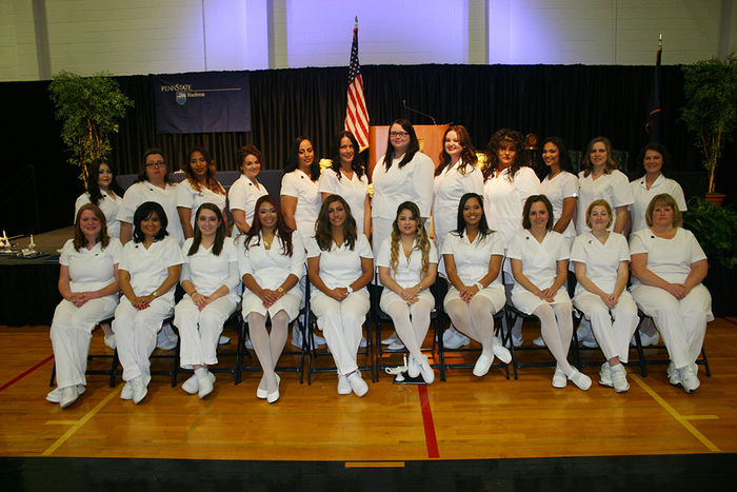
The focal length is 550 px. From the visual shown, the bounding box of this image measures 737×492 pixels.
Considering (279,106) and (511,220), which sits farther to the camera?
(279,106)

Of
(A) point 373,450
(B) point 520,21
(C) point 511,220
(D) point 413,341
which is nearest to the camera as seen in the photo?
(A) point 373,450

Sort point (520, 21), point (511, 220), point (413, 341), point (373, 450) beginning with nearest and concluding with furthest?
point (373, 450) → point (413, 341) → point (511, 220) → point (520, 21)

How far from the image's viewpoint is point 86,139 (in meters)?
8.55

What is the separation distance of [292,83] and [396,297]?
19.6 feet

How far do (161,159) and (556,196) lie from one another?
3.21m

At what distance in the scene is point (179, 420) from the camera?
11.0 feet

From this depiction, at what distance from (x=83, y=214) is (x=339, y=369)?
2.09 metres

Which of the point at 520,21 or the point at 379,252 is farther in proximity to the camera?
the point at 520,21

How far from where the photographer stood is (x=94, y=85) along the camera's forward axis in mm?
8398

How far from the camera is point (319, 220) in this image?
156 inches

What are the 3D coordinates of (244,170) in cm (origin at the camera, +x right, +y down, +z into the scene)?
(-103, -63, 461)

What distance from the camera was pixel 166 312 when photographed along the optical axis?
12.5ft

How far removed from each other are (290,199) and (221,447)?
7.00ft

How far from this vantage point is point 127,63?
927 cm

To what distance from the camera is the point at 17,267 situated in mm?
5039

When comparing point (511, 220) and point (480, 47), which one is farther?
point (480, 47)

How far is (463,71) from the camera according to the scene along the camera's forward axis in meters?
8.67

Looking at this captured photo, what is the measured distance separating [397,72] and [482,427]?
6683 mm

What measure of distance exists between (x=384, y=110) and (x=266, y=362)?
19.8 feet

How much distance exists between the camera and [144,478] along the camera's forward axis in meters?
2.73

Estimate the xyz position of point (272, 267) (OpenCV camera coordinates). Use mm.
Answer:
(-684, 149, 3938)

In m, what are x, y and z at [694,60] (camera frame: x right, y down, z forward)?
(5.20, -2.96, 8.85)
